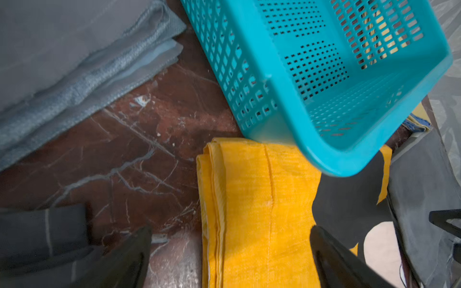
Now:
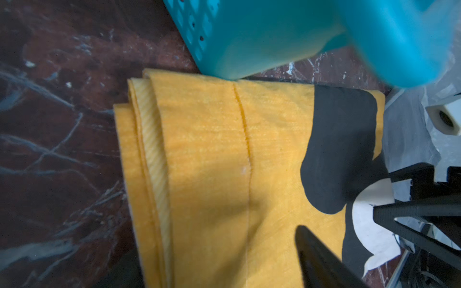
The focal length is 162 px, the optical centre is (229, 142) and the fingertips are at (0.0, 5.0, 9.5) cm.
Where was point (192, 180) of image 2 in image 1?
[238, 206]
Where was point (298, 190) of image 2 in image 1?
[310, 224]
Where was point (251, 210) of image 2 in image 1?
[271, 231]
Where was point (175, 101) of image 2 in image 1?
[232, 159]
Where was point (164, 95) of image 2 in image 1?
[227, 157]
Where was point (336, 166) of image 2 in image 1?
[344, 208]
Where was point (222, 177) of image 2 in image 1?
[254, 206]
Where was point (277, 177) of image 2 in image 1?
[291, 211]
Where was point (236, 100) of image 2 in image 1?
[265, 157]
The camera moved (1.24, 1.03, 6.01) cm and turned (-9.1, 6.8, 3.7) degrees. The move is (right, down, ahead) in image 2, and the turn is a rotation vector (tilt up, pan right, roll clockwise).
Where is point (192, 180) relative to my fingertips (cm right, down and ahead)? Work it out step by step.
In image 1: (238, 206)
Lens distortion: small
With the camera's turn undone = (238, 206) rotated by (9.1, -6.8, -3.7) degrees = (222, 178)
Parallax in x = 222 - 192 = 30 px
Pixels from centre = 222 - 229 = -7 px
Depth = (focal length * move right - pixels from centre * move ahead) / parallax = (162 * 1.24 - (-7) * 6.01) / 30 = (200.88 - (-42.07)) / 30 = 242.95 / 30 = 8.1 cm
Right of the camera = (x - centre x) * depth / focal length = (192 - 229) * 8.1 / 162 = -1.8 cm
Down from the camera = (y - centre y) * depth / focal length = (180 - 142) * 8.1 / 162 = 1.9 cm
From the fingertips = (right, down, depth) - fingertips = (-1.8, 1.9, 8.1) - (0.0, 5.0, 9.5) = (-1.8, -3.1, -1.4) cm
Between the fingers? no
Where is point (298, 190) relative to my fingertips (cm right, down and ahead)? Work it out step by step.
In image 1: (310, 224)
Lens distortion: small
With the camera's turn undone = (310, 224) rotated by (9.1, -6.8, -3.7) degrees = (287, 187)
Parallax in x = 287 - 298 = -11 px
Pixels from centre = 287 - 229 = 58 px
Depth = (focal length * move right - pixels from centre * move ahead) / parallax = (162 * 1.24 - 58 * 6.01) / (-11) = (200.88 - 348.58) / (-11) = -147.7 / (-11) = 13.4 cm
Right of the camera ~ 5.8 cm
Down from the camera ~ 3.7 cm
From the fingertips = (right, down, depth) - fingertips = (5.8, 3.7, 13.4) - (0.0, 5.0, 9.5) = (5.8, -1.3, 3.9) cm
Between the fingers? no
